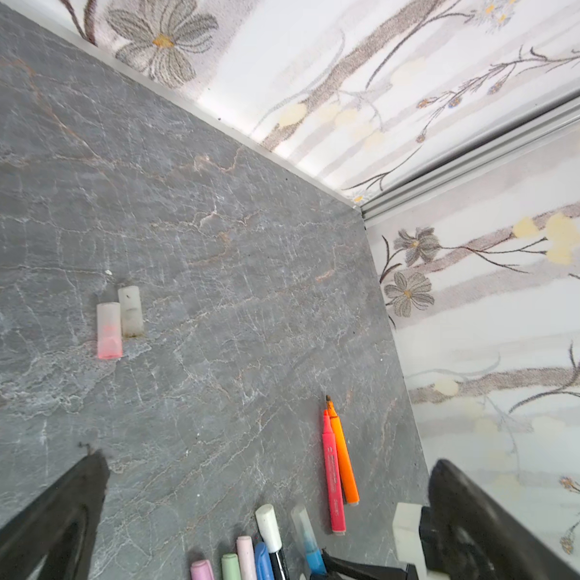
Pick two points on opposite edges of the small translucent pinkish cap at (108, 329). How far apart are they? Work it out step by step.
Real span ≈ 3.7 cm
Edges: (108, 303), (110, 359)
Apparent span = √((110 - 108)² + (359 - 303)²) = 56 px
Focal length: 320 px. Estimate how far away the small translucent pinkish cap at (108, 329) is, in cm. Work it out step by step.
Distance from the camera = focal length · real span / apparent span = 320 · 3.7 / 56 = 21.1 cm
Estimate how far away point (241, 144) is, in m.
0.444
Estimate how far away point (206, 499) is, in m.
0.259
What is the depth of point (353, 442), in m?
0.448
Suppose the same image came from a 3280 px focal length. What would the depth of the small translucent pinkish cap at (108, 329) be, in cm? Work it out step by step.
Distance from the camera = focal length · real span / apparent span = 3280 · 3.7 / 56 = 216.7 cm
